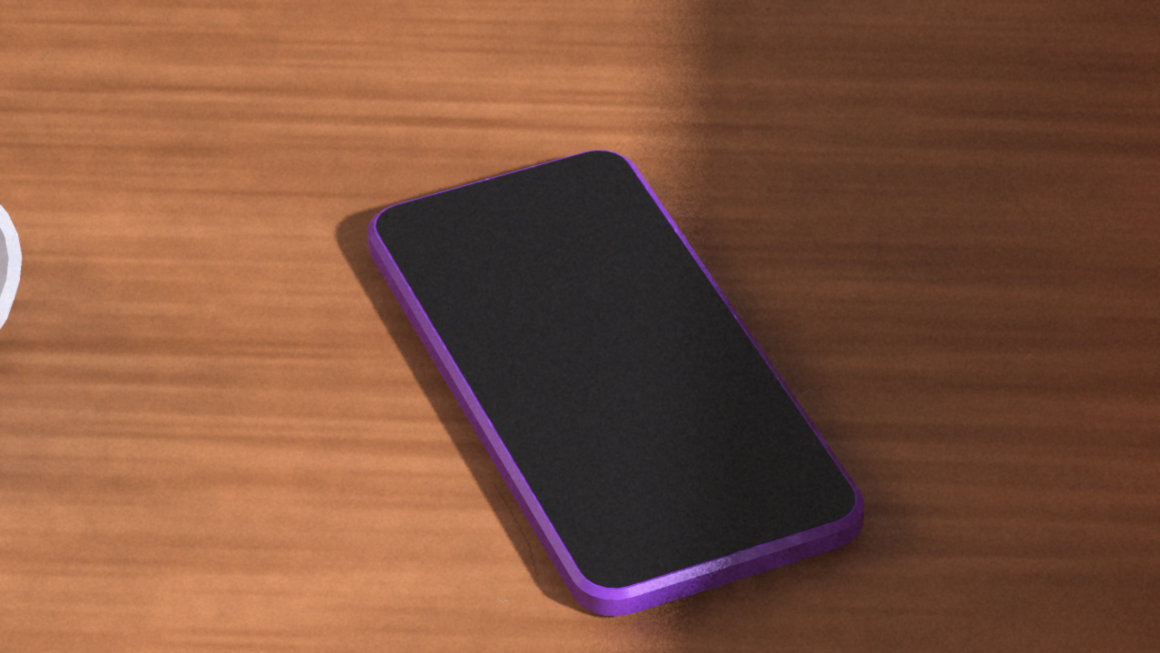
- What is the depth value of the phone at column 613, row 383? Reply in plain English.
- The estimated depth of the phone at column 613, row 383 from the camera is 86 cm.
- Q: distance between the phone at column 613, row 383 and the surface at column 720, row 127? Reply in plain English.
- Measured in 3D, the distance from the phone at column 613, row 383 to the surface at column 720, row 127 is 11 cm.
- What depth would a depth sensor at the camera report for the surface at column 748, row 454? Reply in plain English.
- The camera depth at the surface at column 748, row 454 is 85 cm.
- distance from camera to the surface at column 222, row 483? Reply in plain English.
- The camera sees the surface at column 222, row 483 at a depth of 85 cm.
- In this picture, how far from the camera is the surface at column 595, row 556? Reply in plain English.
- The camera sees the surface at column 595, row 556 at a depth of 82 cm.
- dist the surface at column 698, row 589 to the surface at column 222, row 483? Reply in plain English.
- The segment joining the surface at column 698, row 589 and the surface at column 222, row 483 has a length of 11 cm.
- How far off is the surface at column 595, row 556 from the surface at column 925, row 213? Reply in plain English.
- The surface at column 925, row 213 and the surface at column 595, row 556 sit about 15 cm from each other.
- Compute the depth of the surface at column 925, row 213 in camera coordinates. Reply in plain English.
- In this image, the depth of the surface at column 925, row 213 is roughly 92 cm.
